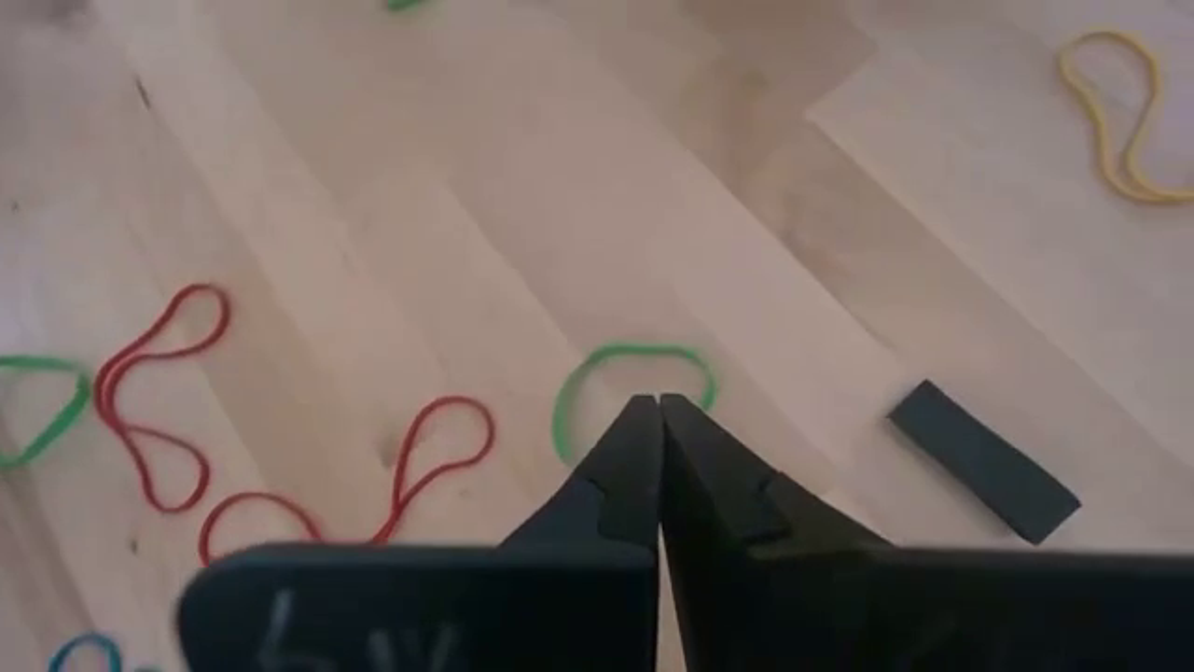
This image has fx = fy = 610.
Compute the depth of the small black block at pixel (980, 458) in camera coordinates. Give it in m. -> Roughly 0.212m.
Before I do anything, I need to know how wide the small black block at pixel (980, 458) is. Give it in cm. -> Maybe 2.1cm.
